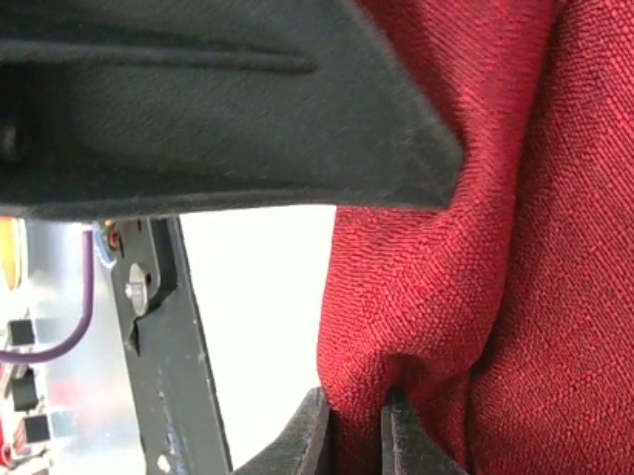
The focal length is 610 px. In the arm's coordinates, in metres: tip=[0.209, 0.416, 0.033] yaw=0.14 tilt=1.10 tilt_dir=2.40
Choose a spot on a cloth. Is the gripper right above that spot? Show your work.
Cloth: pixel (631, 323)
Going straight down, the gripper lands at: (405, 393)
Offset right in the picture ≈ 0.061 m
Offset up in the picture ≈ 0.023 m
Picture right, in the arm's axes = (cos(yaw), sin(yaw)) = (cos(0.14), sin(0.14)) = (0.990, 0.140)
Picture up, in the arm's axes = (-sin(yaw), cos(yaw)) = (-0.140, 0.990)
Move = offset right * picture right + offset up * picture up = 0.061 * (0.990, 0.140) + 0.023 * (-0.140, 0.990) = (0.057, 0.031) m
Goal = tip + move = (0.209, 0.416) + (0.057, 0.031) = (0.266, 0.447) m
Length of the move = sqrt(0.057^2 + 0.031^2) = 0.065 m
Lined up (within 0.02 m)? 0.065 >= 0.02, so no
